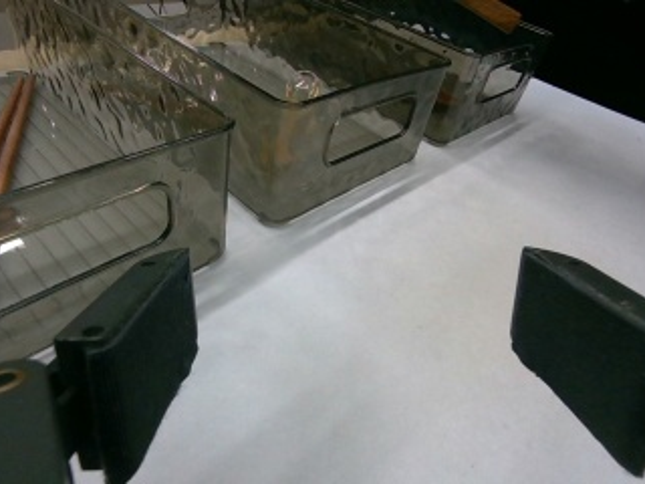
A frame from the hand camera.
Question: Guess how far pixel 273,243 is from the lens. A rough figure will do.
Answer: 24 centimeters.

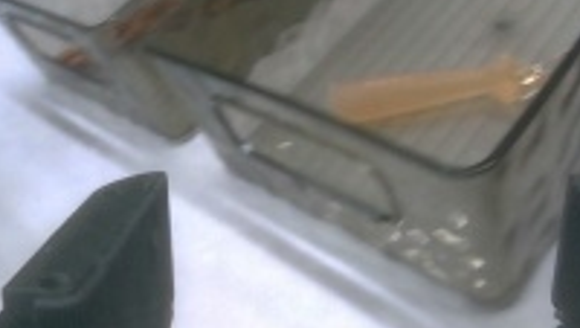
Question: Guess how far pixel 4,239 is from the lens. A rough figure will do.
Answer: 32 centimeters.

